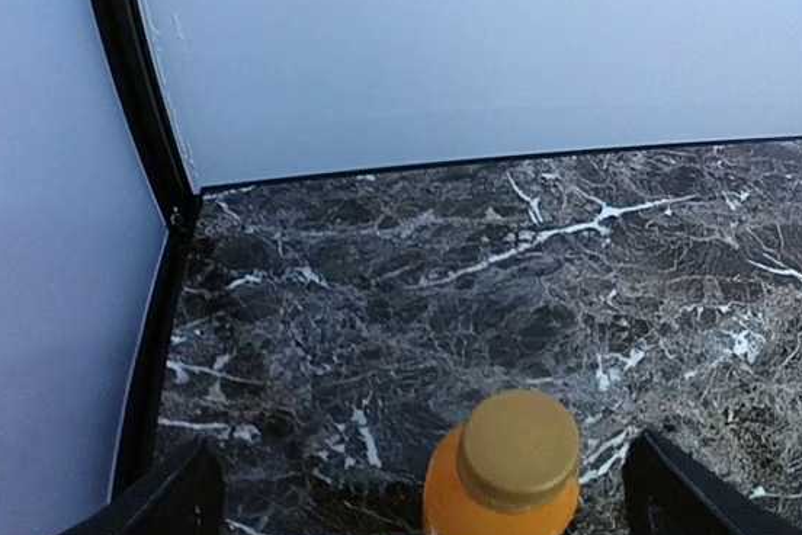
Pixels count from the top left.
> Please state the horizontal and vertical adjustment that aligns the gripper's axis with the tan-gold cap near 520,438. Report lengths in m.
You'd move 0.032 m to the right and 0.040 m down.
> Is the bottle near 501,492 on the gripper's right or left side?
Should be right.
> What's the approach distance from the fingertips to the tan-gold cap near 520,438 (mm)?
I'd say 40 mm.
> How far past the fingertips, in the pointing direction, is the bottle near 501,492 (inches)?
1.0 in more.
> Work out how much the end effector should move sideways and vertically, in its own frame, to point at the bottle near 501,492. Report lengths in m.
Aligning the claw with the bottle near 501,492 in the gripper's frame takes 0.024 m to the right and 0.048 m down.
